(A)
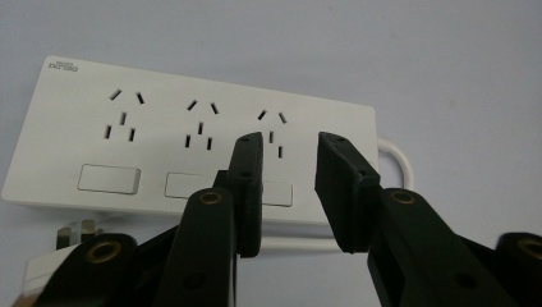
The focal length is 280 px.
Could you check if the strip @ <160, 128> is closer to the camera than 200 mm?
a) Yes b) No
a) Yes
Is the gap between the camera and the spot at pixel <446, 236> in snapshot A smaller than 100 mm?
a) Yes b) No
a) Yes
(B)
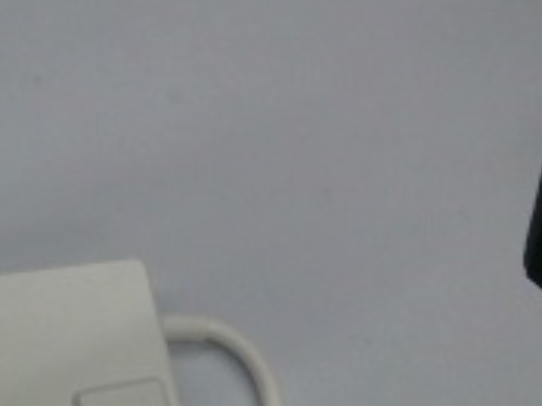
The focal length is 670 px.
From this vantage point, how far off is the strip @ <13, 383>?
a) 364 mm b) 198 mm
b) 198 mm
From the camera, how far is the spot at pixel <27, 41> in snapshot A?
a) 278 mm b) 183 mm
b) 183 mm
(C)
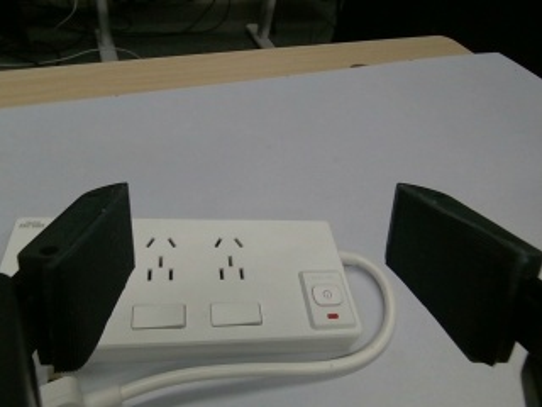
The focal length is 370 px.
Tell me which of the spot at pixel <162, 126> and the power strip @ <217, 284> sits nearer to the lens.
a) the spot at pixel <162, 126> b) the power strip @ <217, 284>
b) the power strip @ <217, 284>
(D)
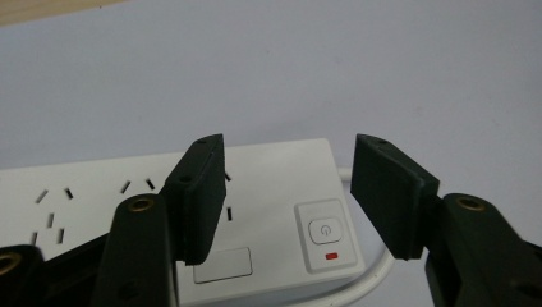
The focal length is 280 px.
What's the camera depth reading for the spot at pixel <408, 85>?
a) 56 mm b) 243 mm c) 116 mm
b) 243 mm
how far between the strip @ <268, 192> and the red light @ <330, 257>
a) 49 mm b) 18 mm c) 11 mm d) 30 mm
a) 49 mm
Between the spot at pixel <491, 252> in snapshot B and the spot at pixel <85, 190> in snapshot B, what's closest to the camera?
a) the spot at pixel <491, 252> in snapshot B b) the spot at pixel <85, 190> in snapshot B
b) the spot at pixel <85, 190> in snapshot B
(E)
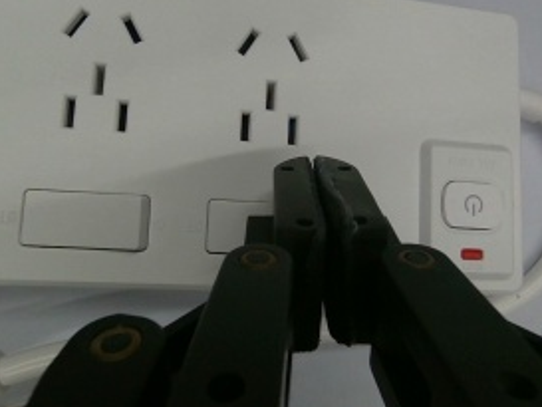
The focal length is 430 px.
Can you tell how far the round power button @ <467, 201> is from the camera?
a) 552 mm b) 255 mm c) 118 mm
c) 118 mm
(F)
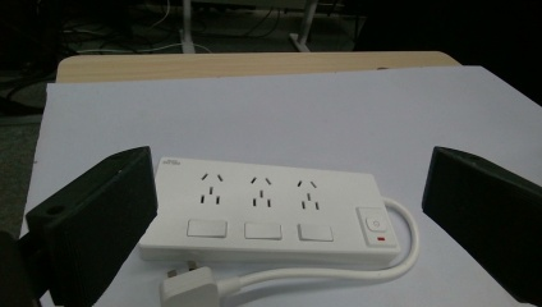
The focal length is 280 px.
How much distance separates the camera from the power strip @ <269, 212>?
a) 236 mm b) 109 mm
a) 236 mm
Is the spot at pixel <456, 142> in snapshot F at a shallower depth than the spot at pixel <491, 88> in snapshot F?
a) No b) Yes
b) Yes
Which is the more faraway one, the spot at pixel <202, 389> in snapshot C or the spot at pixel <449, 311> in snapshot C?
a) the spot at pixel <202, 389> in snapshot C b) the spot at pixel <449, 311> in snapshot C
a) the spot at pixel <202, 389> in snapshot C
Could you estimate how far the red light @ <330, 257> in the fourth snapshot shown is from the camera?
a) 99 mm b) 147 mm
b) 147 mm
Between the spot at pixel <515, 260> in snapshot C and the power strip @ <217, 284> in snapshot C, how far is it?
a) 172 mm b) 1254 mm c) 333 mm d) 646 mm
a) 172 mm
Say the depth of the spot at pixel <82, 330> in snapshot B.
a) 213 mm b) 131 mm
a) 213 mm
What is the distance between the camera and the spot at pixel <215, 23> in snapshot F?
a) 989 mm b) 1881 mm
b) 1881 mm
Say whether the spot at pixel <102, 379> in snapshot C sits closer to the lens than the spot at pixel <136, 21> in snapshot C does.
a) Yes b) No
a) Yes
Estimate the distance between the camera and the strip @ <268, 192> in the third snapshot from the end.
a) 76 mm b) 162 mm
b) 162 mm
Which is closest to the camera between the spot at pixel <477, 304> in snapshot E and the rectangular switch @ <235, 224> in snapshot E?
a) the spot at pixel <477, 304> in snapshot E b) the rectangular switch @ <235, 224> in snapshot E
a) the spot at pixel <477, 304> in snapshot E
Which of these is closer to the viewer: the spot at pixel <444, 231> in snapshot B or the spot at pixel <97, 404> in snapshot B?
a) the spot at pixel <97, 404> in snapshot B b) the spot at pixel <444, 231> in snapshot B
a) the spot at pixel <97, 404> in snapshot B
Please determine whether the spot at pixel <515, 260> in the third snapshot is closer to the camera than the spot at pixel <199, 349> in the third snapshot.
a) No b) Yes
b) Yes
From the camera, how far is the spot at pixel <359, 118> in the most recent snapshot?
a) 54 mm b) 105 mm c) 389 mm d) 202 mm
c) 389 mm
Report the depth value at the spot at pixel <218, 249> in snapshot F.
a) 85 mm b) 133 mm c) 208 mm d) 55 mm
c) 208 mm
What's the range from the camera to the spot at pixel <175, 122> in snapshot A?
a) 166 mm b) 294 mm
a) 166 mm
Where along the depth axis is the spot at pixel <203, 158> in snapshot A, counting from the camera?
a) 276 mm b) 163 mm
b) 163 mm
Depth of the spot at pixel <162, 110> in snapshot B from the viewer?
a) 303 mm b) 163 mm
a) 303 mm
